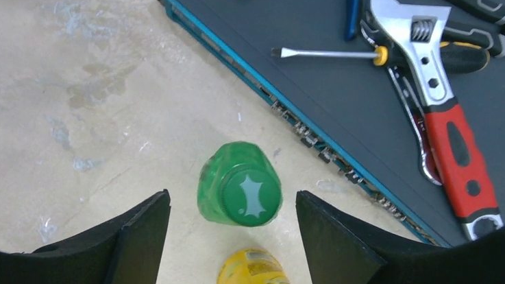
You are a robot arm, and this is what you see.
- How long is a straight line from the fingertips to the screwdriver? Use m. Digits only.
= 0.257
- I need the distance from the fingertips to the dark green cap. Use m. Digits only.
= 0.011
